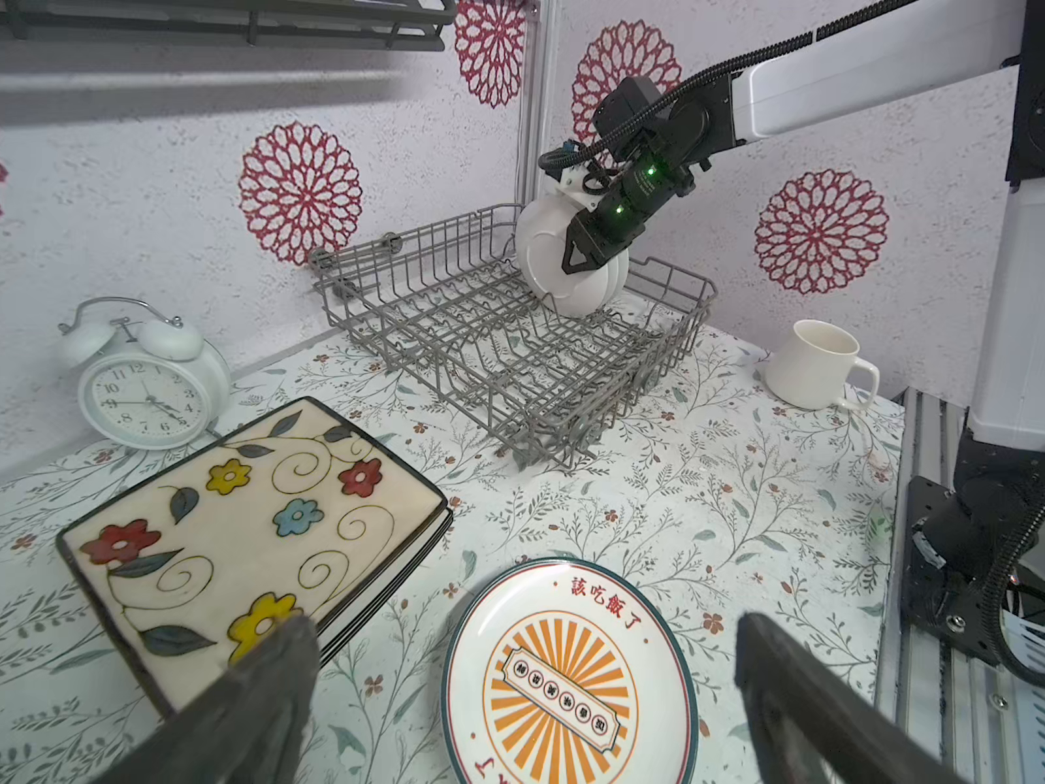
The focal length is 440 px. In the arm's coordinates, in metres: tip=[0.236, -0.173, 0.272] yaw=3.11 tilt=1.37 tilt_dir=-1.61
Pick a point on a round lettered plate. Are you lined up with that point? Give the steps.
Round lettered plate: pixel (567, 678)
Where the gripper would land, going straight down: below the image
Error right in the image ~ 0.046 m
Error up in the image ~ 0.090 m
Image right, in the arm's axes = (cos(yaw), sin(yaw)) = (cos(3.11), sin(3.11)) = (-1.000, 0.032)
Image up, in the arm's axes = (-sin(yaw), cos(yaw)) = (-0.032, -1.000)
Move = error right * image right + error up * image up = 0.046 * (-1.000, 0.032) + 0.090 * (-0.032, -1.000) = (-0.049, -0.089) m
New position = tip + move = (0.236, -0.173) + (-0.049, -0.089) = (0.187, -0.262) m
Distance to move = sqrt((-0.049)**2 + (-0.089)**2) = 0.102 m
Lined up (within 0.02 m)? 0.102 >= 0.02, so no
